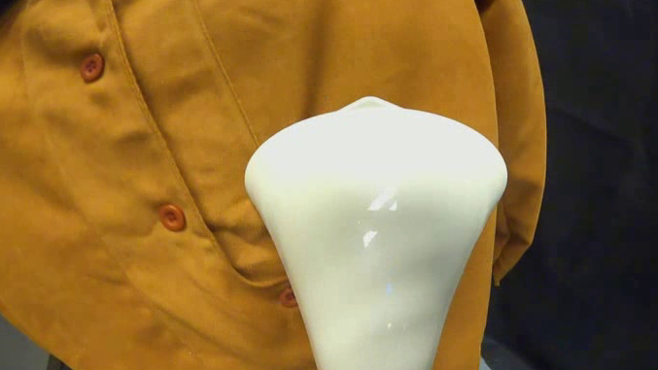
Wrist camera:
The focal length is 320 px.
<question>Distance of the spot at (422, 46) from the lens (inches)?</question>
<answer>around 5.2 inches</answer>
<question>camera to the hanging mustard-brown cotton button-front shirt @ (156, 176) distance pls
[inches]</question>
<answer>around 5.4 inches</answer>
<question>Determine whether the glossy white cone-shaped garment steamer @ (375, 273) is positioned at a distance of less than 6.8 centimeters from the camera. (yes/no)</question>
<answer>no</answer>
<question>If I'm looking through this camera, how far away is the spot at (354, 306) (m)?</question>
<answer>around 0.096 meters</answer>
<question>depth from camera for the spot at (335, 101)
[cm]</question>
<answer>around 13.9 centimeters</answer>
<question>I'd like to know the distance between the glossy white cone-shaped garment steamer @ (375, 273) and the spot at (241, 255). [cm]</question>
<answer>around 8.3 centimeters</answer>
